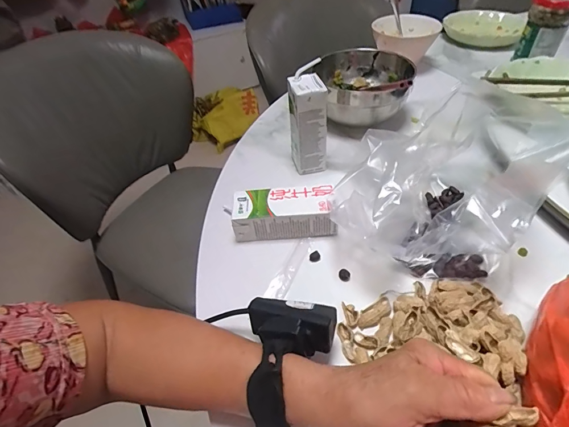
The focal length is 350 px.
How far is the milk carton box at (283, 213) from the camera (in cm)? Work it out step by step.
Opposite edges: (230, 217), (329, 210)
True size: about 11.7 cm
Apparent size = sqrt((329 - 230)^2 + (217 - 210)^2) = 99 px
Depth = focal length * true size / apparent size = 350 * 11.7 / 99 = 41.4 cm
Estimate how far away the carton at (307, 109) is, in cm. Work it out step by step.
Opposite edges: (306, 64), (313, 173)
True size: about 14.6 cm
Apparent size = sqrt((313 - 306)^2 + (173 - 64)^2) = 109 px
Depth = focal length * true size / apparent size = 350 * 14.6 / 109 = 46.9 cm
